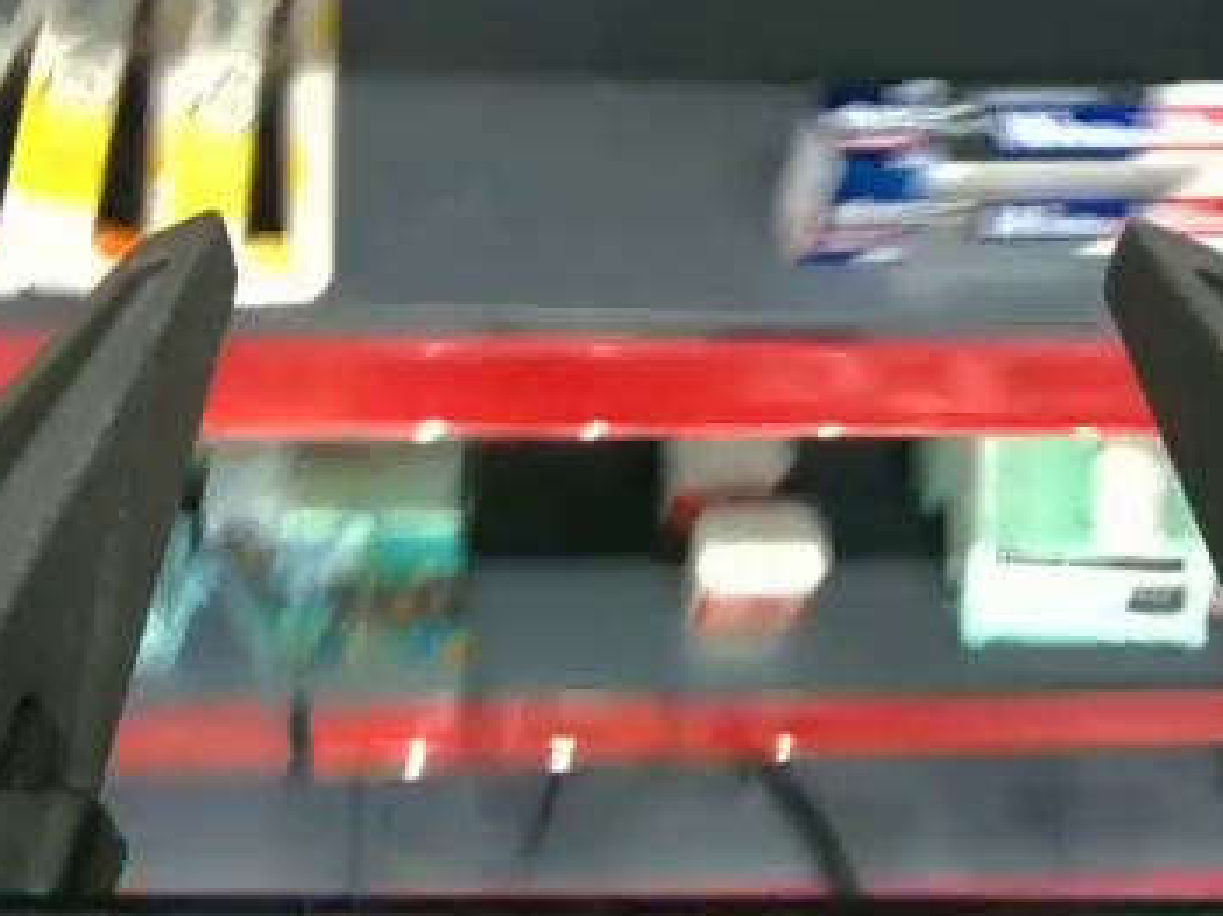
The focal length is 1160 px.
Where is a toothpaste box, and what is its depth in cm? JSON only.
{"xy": [931, 162], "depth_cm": 40.1}
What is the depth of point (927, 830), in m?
1.104
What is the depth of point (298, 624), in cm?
70.2
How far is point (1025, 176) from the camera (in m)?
0.408
